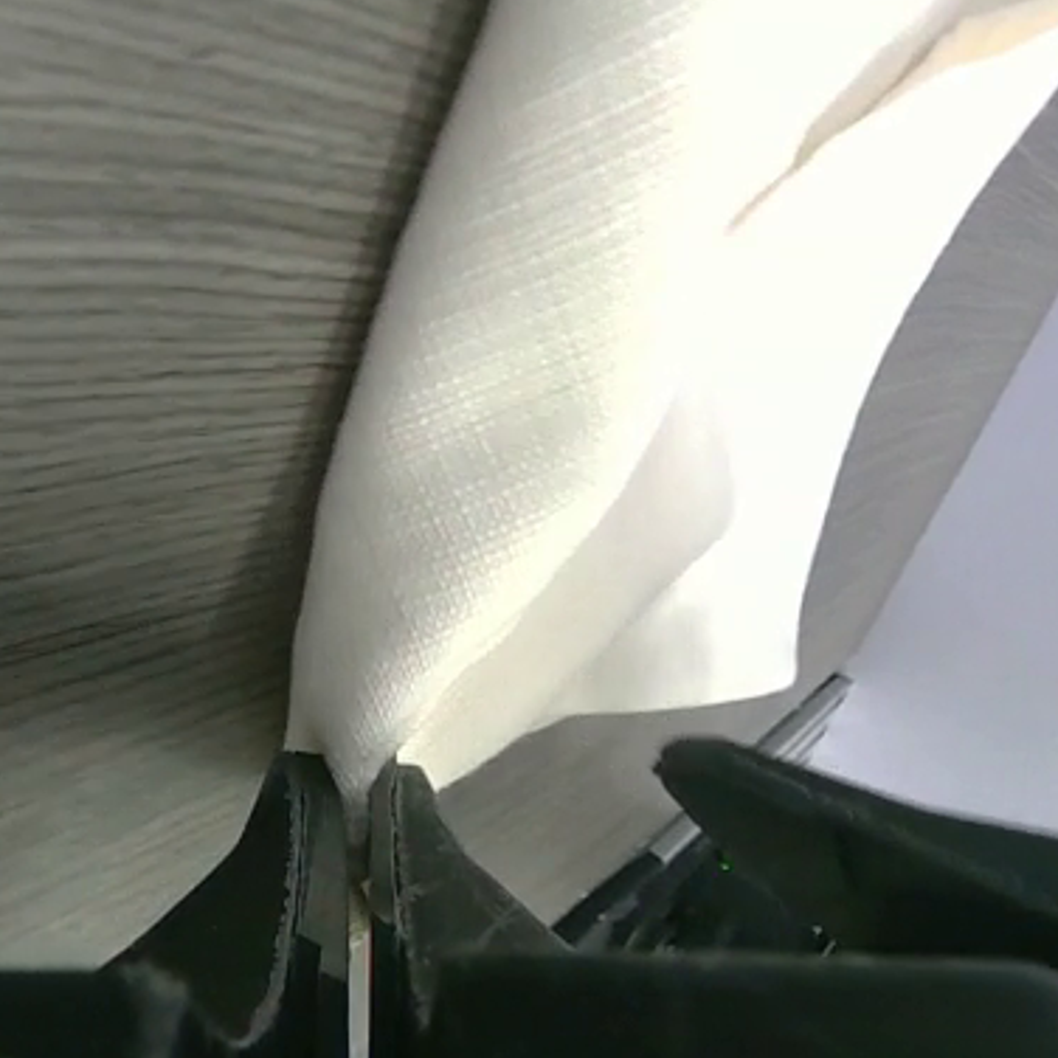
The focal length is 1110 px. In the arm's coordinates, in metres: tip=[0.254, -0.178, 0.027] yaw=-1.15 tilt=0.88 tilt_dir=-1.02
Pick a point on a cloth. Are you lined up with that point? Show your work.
Cloth: at (707, 164)
Spot straight below the gripper: (256, 707)
Error right in the image ~ 0.059 m
Error up in the image ~ 0.065 m
Image right, in the arm's axes = (cos(yaw), sin(yaw)) = (cos(-1.15), sin(-1.15)) = (0.408, -0.913)
Image up, in the arm's axes = (-sin(yaw), cos(yaw)) = (0.913, 0.408)
Move = error right * image right + error up * image up = 0.059 * (0.408, -0.913) + 0.065 * (0.913, 0.408) = (0.083, -0.027) m
Target = tip + move = (0.254, -0.178) + (0.083, -0.027) = (0.337, -0.205) m
Distance to move = sqrt(0.083**2 + (-0.027)**2) = 0.087 m
Lined up (within 0.02 m)? 0.087 >= 0.02, so no
